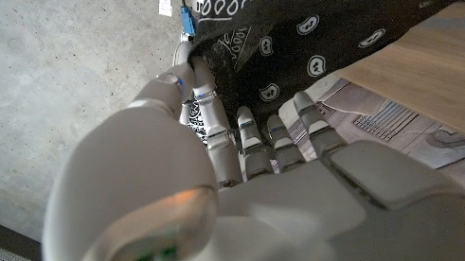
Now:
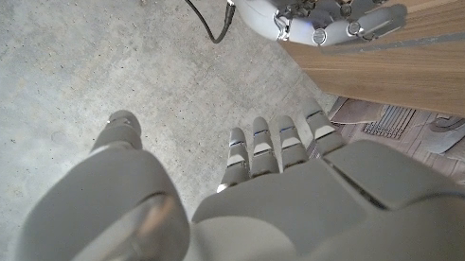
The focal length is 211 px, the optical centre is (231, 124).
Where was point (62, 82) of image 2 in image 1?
out of view
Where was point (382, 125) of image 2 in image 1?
[375, 121]
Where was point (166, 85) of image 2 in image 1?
[144, 14]
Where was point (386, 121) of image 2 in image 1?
[382, 118]
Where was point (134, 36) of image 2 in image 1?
out of view
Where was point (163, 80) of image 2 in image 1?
[141, 7]
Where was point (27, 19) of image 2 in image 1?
out of view
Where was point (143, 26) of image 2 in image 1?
out of view
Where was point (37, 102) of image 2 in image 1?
out of view
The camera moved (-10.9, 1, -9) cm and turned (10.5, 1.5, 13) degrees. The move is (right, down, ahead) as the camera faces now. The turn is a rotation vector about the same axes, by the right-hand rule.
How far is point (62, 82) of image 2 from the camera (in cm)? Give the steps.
Same point in image 1: out of view, so can't triangulate
Estimated depth ≈ 75.3 cm
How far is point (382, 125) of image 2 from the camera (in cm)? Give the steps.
Same point in image 1: (375, 121)
Lens distortion: small
With the camera's turn undone = (375, 121) rotated by (-10.5, -1.5, -13) degrees = (367, 128)
Disparity in x = 367 − 382 = -15 px
Pixels from centre = 367 − 231 = 136 px
Depth = (focal length × move right − pixels from centre × move ahead) ÷ disparity = (211 × (-10.9) − 136 × (-9)) ÷ (-15) = (-2299.9 − (-1224)) ÷ (-15) = -1075.9 ÷ (-15) = 71.7 cm
